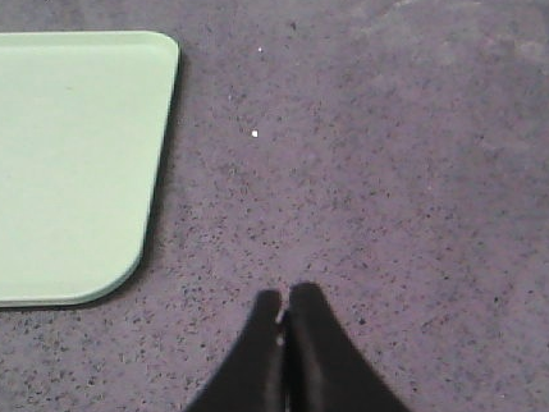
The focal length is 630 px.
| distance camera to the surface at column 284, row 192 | 40.0 cm |
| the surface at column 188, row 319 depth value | 33.8 cm |
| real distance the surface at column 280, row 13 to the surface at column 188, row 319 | 32.1 cm |
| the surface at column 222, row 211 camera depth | 39.0 cm |
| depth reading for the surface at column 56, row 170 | 41.5 cm |
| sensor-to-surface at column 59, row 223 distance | 38.3 cm |
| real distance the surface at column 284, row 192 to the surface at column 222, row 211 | 4.2 cm |
